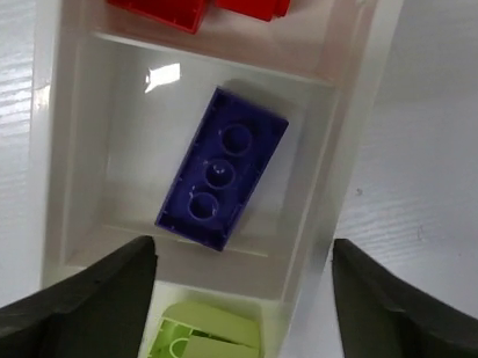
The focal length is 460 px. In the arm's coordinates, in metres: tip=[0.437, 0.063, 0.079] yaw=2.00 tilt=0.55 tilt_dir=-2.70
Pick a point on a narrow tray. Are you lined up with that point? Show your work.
Narrow tray: pixel (347, 145)
Where the gripper would land: (246, 202)
Offset right in the image ≈ 0.033 m
Offset up in the image ≈ 0.034 m
Image right, in the arm's axes = (cos(yaw), sin(yaw)) = (cos(2.00), sin(2.00)) = (-0.416, 0.909)
Image up, in the arm's axes = (-sin(yaw), cos(yaw)) = (-0.909, -0.416)
Move = offset right * image right + offset up * image up = 0.033 * (-0.416, 0.909) + 0.034 * (-0.909, -0.416) = (-0.045, 0.016) m
Target = tip + move = (0.437, 0.063) + (-0.045, 0.016) = (0.392, 0.079) m
Length of the move = sqrt((-0.045)^2 + 0.016^2) = 0.048 m
Lined up (within 0.02 m)? 0.048 >= 0.02, so no
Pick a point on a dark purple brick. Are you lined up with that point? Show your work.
Dark purple brick: pixel (222, 169)
Where the gripper would land: (246, 202)
Offset right in the image ≈ -0.010 m
Offset up in the image ≈ 0.014 m
Image right, in the arm's axes = (cos(yaw), sin(yaw)) = (cos(2.00), sin(2.00)) = (-0.416, 0.909)
Image up, in the arm's axes = (-sin(yaw), cos(yaw)) = (-0.909, -0.416)
Move = offset right * image right + offset up * image up = -0.010 * (-0.416, 0.909) + 0.014 * (-0.909, -0.416) = (-0.009, -0.015) m
Target = tip + move = (0.437, 0.063) + (-0.009, -0.015) = (0.428, 0.048) m
Length of the move = sqrt((-0.009)^2 + (-0.015)^2) = 0.017 m
Lined up (within 0.02 m)? 0.017 < 0.02, so yes
